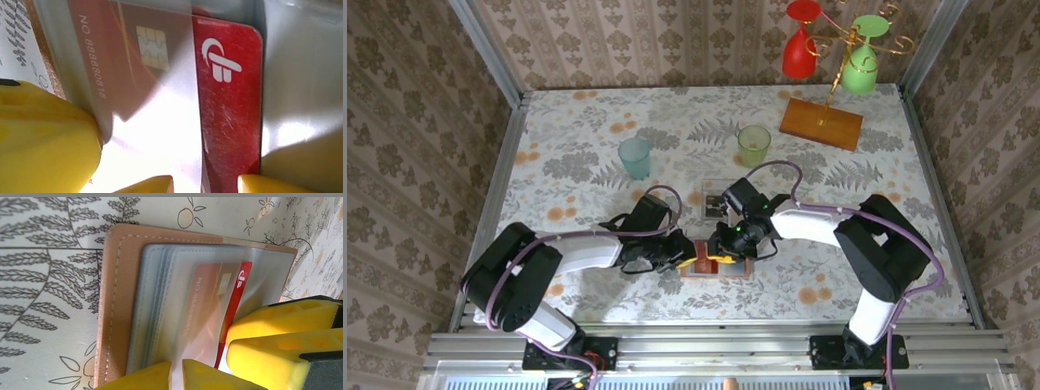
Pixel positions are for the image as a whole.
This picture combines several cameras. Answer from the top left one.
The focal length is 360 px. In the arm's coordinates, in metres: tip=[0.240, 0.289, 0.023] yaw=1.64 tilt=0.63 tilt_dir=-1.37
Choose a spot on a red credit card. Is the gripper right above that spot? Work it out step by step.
Red credit card: pixel (229, 102)
Spot straight below the gripper: (215, 184)
Error right in the image: about 0.004 m
Error up in the image: about 0.029 m
Image right, in the arm's axes = (cos(yaw), sin(yaw)) = (cos(1.64), sin(1.64)) = (-0.069, 0.998)
Image up, in the arm's axes = (-sin(yaw), cos(yaw)) = (-0.998, -0.069)
Move = error right * image right + error up * image up = 0.004 * (-0.069, 0.998) + 0.029 * (-0.998, -0.069) = (-0.029, 0.002) m
Target = tip + move = (0.240, 0.289) + (-0.029, 0.002) = (0.211, 0.291) m
Length of the move = sqrt((-0.029)^2 + 0.002^2) = 0.029 m
Lined up (within 0.02 m)? 0.029 >= 0.02, so no
